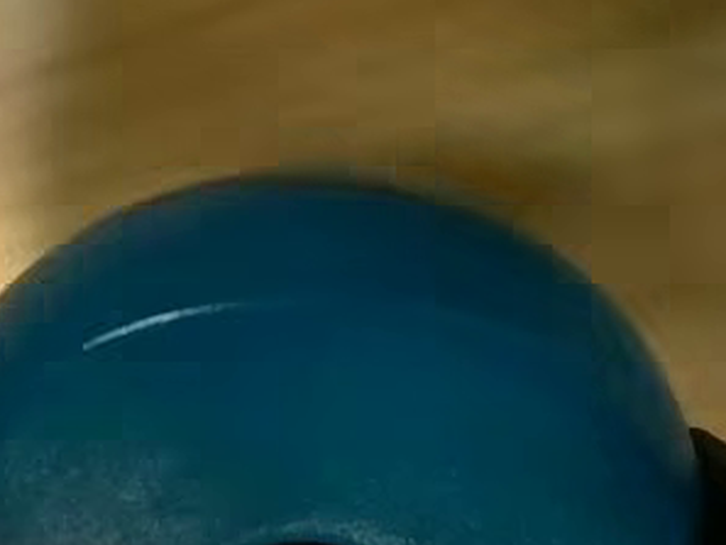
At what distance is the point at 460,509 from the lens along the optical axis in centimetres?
7.3

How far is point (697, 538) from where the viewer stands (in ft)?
0.240

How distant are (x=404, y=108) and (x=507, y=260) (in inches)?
1.25

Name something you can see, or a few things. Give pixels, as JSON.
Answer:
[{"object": "dark blue ring", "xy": [279, 421]}]

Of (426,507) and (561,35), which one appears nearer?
(426,507)

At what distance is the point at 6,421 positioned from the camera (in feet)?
0.227

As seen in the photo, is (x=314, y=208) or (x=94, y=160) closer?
(x=314, y=208)

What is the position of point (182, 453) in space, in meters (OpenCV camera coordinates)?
(-0.013, 0.013, 0.070)

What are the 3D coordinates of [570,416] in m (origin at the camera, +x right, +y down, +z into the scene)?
(0.015, 0.010, 0.072)

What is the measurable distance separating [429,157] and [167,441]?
0.047 m

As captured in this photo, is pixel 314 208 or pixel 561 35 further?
pixel 561 35

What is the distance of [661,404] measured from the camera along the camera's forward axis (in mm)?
79

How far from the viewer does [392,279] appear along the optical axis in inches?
2.67

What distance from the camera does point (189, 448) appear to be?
70 millimetres

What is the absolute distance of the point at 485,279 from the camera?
0.071 m

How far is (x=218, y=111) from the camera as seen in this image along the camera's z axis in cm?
9.9

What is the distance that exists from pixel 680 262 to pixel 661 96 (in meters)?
0.022

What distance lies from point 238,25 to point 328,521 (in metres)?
0.049
